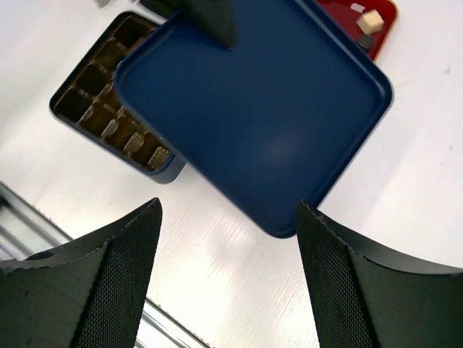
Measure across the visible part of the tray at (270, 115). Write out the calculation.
Real span ≈ 18.6 cm
Edge pixels: (175, 14), (345, 165)
Span in the image = √((345 − 175)² + (165 − 14)²) = 227 px
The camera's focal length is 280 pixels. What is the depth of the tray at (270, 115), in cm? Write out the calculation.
Depth = focal length × real span ÷ span in the image = 280 × 18.6 ÷ 227 = 22.9 cm
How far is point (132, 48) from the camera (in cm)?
41.1
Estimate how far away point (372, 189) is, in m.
0.38
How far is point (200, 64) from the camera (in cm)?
22.4
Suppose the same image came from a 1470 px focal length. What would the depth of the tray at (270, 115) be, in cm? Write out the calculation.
Depth = focal length × real span ÷ span in the image = 1470 × 18.6 ÷ 227 = 120.4 cm
